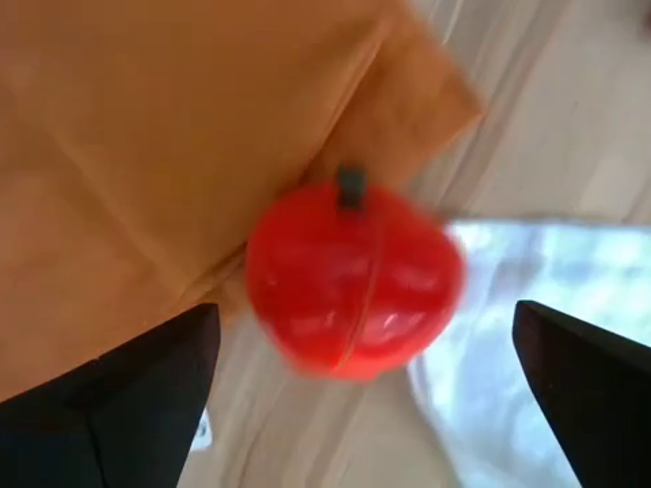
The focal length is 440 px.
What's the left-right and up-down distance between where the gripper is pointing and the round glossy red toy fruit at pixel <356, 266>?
left 4 mm, up 14 mm
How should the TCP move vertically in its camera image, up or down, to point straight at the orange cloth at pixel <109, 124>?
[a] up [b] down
a
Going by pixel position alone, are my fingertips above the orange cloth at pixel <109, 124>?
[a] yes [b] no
b
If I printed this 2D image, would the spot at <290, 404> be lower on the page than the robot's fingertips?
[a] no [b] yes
b
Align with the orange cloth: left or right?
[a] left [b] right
a
